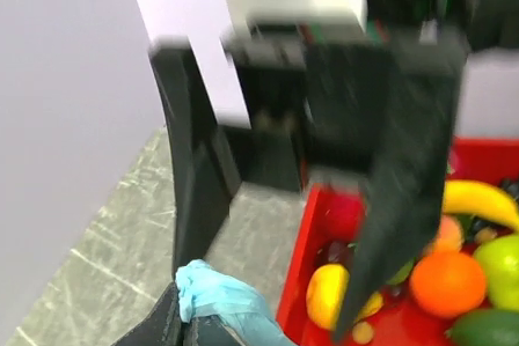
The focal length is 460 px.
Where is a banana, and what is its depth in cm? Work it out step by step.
Pixel: (483, 200)
Edges: (487, 219), (496, 188)
Size in pixels = sqrt((496 - 487)^2 + (219 - 188)^2) = 32 px
Actual size: about 3.9 cm
Depth = focal length * actual size / size in pixels = 460 * 3.9 / 32 = 56.1 cm
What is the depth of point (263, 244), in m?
0.664
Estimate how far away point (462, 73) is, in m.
0.154
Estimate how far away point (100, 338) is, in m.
0.621
